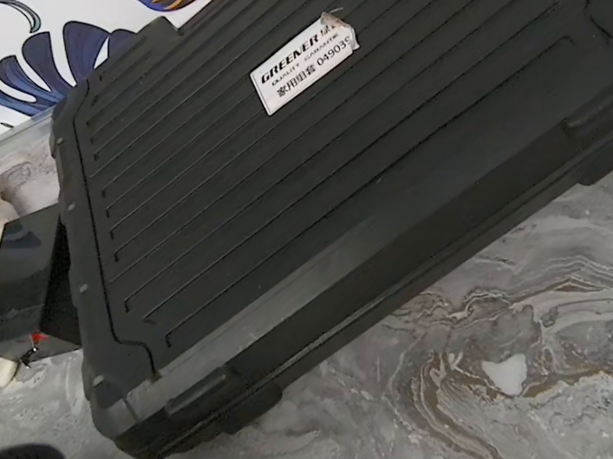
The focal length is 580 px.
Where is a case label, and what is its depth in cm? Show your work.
Location: (322, 46)
Endpoints: (260, 96), (349, 24)
Span in pixels = √((349 − 260)² + (96 − 24)²) = 114 px
Real span ≈ 6.6 cm
Depth = focal length × real span / span in pixels = 580 × 6.6 / 114 = 33.6 cm
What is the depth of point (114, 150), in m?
0.400
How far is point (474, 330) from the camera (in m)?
0.308
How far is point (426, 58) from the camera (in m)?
0.300
